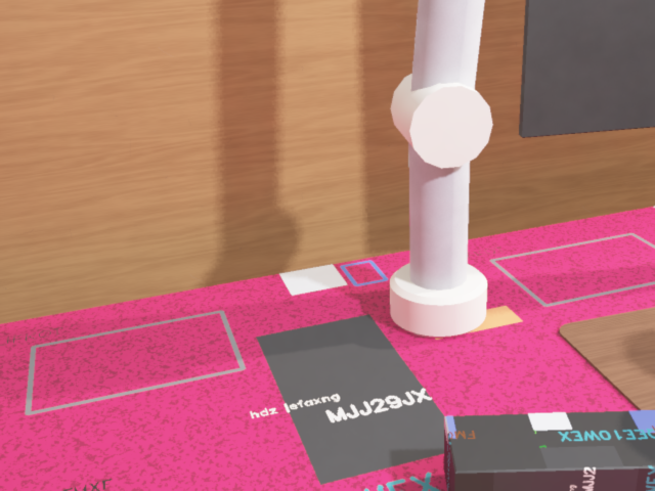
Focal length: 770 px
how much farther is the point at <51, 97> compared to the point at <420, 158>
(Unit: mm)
135 mm
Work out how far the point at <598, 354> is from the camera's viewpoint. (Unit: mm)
556 mm
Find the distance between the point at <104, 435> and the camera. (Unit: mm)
504 mm
